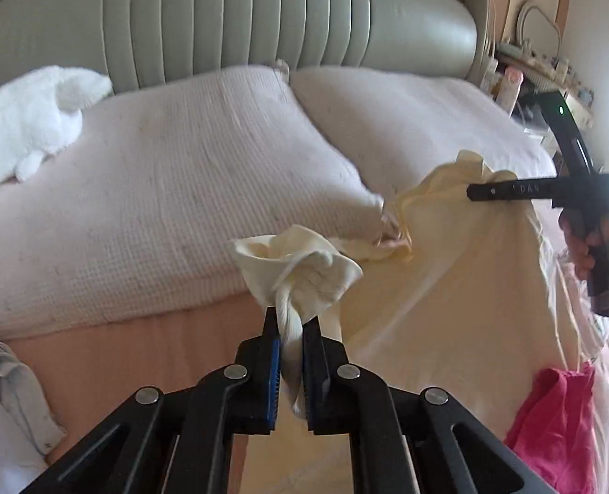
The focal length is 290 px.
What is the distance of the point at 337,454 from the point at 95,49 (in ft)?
2.14

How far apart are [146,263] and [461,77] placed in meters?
1.02

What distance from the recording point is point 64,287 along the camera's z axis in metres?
0.22

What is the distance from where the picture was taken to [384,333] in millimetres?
251

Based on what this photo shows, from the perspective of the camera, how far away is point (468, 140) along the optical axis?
470mm

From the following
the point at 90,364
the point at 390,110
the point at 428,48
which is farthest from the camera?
the point at 428,48

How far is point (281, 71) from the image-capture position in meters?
0.50

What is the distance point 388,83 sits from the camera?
1.762ft

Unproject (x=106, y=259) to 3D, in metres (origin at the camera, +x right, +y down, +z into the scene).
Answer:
(-0.207, 0.014, 0.249)

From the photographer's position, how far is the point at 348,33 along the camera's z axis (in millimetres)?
500

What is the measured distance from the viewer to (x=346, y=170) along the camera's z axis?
1.131 ft

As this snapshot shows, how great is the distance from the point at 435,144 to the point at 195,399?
1.608 feet

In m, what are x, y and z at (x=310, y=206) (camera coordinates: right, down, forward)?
(0.007, -0.043, 0.303)

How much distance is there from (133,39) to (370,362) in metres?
0.59

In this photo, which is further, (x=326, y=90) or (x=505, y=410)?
(x=326, y=90)

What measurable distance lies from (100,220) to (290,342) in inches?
11.49

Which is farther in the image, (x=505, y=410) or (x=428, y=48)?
(x=428, y=48)

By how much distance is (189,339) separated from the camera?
0.24 meters

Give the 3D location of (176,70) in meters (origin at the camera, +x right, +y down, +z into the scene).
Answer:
(-0.233, -0.324, 0.414)

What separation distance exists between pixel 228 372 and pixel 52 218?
348 millimetres

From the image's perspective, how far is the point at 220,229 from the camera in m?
0.28

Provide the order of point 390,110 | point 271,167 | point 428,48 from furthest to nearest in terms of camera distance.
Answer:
point 428,48 > point 390,110 > point 271,167

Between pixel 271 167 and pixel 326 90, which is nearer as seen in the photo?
pixel 271 167
